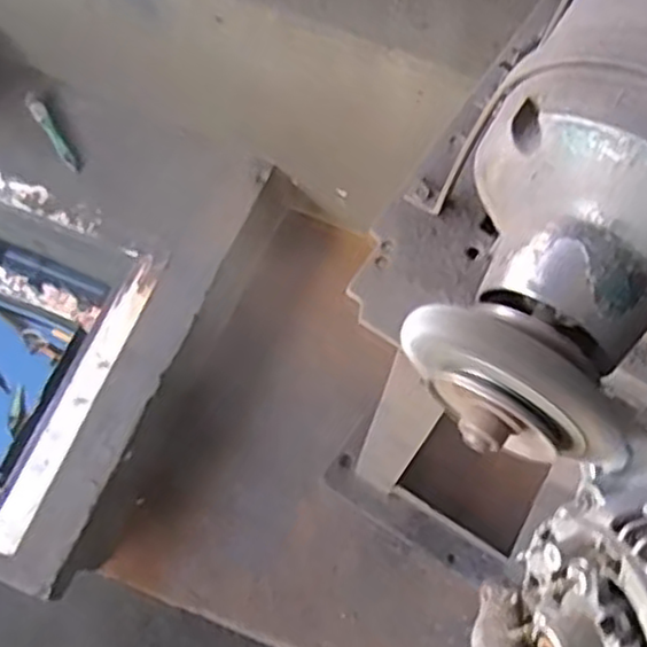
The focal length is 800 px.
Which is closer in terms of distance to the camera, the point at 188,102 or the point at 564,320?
the point at 564,320

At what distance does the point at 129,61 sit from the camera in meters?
1.28

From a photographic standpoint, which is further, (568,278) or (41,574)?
(41,574)

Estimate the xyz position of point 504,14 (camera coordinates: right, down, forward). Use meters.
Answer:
(0.210, -0.356, 0.947)

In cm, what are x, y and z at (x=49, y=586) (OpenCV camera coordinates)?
(-40.0, 38.6, 117.7)

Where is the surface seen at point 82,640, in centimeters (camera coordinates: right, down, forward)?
(-62.7, 82.5, 207.5)

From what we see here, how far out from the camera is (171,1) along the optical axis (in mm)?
1065

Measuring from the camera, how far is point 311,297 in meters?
1.34

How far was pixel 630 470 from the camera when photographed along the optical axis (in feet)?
1.19

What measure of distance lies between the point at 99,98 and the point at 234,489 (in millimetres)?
688

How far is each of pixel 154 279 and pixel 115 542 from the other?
0.42 meters

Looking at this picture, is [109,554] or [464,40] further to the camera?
[109,554]

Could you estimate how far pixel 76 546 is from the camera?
121.1cm

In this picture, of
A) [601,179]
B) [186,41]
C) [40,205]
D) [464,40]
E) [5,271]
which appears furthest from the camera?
[5,271]

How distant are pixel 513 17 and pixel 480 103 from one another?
399 millimetres

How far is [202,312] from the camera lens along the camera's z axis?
1.30 meters

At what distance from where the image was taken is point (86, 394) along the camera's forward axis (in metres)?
1.25

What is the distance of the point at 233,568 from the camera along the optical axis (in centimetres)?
125.8

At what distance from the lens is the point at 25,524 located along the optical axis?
46.98 inches

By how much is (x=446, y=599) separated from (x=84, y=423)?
622 mm

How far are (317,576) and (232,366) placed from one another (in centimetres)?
36.2

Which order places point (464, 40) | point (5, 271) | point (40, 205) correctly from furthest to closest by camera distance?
1. point (5, 271)
2. point (40, 205)
3. point (464, 40)

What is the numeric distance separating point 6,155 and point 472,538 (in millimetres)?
1011
